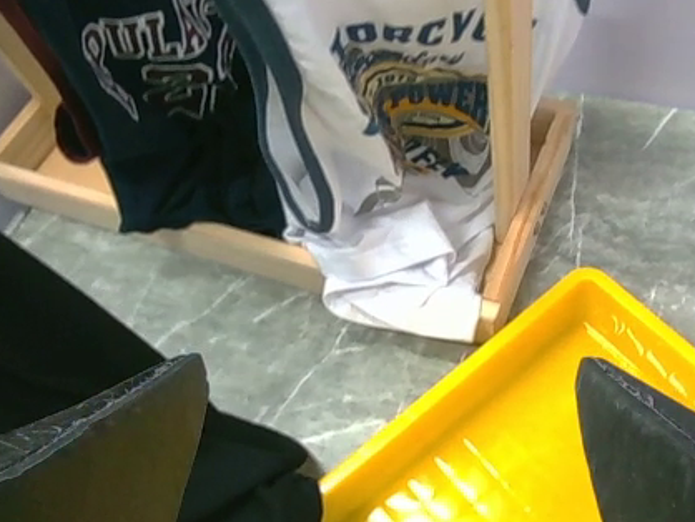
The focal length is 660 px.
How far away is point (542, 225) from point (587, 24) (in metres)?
0.196

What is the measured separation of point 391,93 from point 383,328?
19.9cm

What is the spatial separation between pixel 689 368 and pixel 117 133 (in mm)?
463

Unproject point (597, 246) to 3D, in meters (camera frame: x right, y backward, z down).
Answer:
(0.223, -0.566, -0.013)

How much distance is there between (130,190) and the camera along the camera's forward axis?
595 millimetres

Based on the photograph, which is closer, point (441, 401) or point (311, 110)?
point (311, 110)

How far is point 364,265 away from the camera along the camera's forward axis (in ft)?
1.698

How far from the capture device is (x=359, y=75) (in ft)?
1.645

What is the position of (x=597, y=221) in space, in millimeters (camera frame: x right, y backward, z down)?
(228, -579, -36)

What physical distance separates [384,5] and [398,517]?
360 mm

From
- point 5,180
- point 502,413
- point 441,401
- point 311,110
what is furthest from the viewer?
point 5,180

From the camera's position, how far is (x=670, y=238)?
1.817 ft

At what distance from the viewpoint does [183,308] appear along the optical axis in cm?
63.0

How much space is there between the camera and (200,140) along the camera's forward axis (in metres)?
0.619

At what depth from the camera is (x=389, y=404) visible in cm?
53.3

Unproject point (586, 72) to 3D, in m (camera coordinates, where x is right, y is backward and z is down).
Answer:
(0.241, -0.648, -0.191)

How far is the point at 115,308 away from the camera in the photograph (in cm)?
64.8

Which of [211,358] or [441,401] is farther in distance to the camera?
[211,358]

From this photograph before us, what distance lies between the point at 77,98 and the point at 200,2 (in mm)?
113

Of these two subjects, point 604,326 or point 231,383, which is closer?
point 604,326

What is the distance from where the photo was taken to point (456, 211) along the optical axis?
1.892ft

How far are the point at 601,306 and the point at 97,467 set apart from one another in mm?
456

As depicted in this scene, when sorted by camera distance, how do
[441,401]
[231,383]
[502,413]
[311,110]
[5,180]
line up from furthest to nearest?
1. [5,180]
2. [231,383]
3. [502,413]
4. [441,401]
5. [311,110]
